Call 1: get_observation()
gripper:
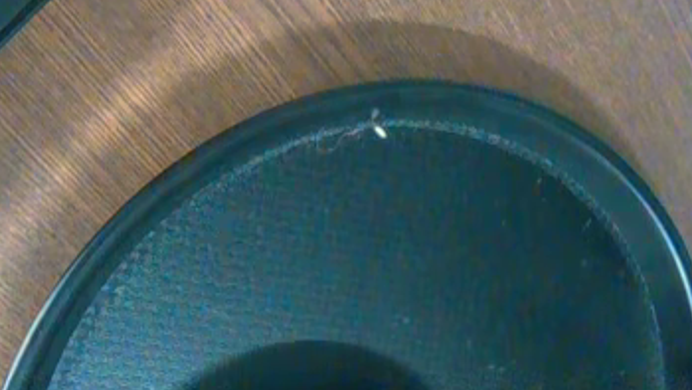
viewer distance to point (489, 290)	313 millimeters.
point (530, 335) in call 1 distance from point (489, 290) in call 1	37 millimeters.
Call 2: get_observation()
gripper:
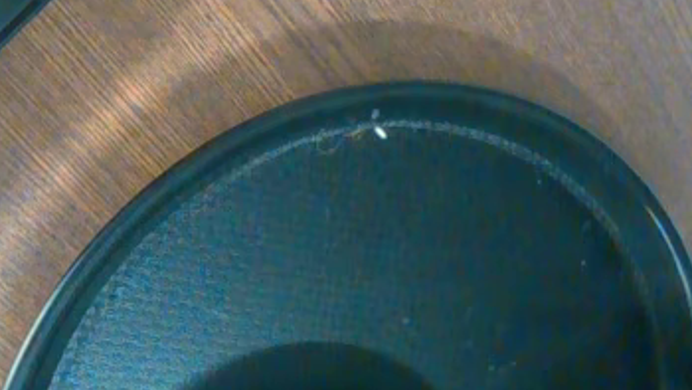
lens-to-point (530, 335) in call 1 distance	325 millimeters.
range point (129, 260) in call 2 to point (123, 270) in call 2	5 millimeters.
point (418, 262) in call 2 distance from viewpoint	297 millimeters.
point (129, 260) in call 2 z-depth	246 millimeters.
